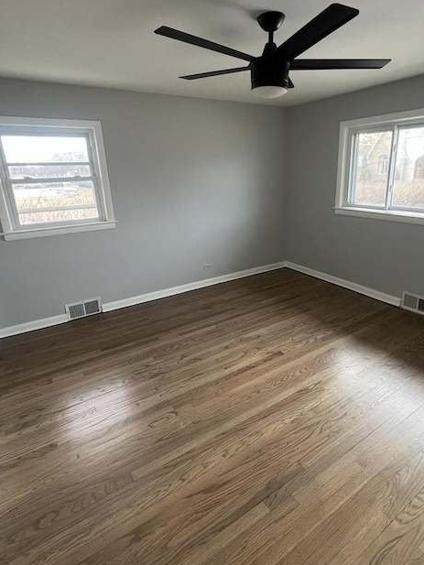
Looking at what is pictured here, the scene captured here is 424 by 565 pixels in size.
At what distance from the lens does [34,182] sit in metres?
3.09

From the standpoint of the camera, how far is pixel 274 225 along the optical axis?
4.63m

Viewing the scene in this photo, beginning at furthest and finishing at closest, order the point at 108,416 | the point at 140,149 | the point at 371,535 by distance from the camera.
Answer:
the point at 140,149 → the point at 108,416 → the point at 371,535

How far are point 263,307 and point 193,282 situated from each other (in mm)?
1103

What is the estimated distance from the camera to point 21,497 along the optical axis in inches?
66.7

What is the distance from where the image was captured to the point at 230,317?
11.1 ft

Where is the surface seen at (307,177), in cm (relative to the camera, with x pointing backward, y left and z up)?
(-412, -138, 152)

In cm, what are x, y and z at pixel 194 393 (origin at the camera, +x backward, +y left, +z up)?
(-230, 11, -80)

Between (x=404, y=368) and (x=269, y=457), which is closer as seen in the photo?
(x=269, y=457)

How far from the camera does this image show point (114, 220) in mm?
3470

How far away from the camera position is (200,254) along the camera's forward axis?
413 cm

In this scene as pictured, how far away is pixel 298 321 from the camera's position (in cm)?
316

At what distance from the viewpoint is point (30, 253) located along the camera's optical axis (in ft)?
10.5

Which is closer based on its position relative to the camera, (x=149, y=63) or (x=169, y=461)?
(x=169, y=461)

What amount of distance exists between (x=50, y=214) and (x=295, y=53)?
2.79m

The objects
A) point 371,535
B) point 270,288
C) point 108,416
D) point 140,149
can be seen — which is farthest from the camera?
point 270,288

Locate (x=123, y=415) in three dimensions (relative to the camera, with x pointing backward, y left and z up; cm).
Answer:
(-216, 58, -88)

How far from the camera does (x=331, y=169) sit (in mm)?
3739

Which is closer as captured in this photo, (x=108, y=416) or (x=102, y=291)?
(x=108, y=416)

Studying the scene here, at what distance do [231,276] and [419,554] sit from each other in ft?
11.4

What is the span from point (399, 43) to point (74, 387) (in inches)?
137

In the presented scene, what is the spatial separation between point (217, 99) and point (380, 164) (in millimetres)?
2118

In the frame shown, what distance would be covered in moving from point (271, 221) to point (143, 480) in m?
3.73
